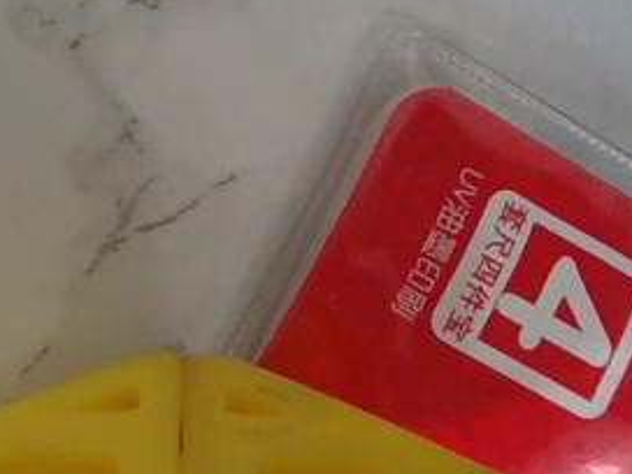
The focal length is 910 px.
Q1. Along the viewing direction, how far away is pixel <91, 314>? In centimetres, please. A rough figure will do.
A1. 9 centimetres.

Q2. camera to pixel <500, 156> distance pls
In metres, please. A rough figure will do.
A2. Pixel <500, 156> sits about 0.10 metres away.

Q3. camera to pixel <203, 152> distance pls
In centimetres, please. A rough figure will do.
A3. Somewhere near 9 centimetres.

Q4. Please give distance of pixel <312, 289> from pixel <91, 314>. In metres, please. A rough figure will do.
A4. Looks like 0.02 metres.

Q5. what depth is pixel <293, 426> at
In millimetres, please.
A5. It's 78 millimetres away.

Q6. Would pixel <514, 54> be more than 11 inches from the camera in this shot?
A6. no

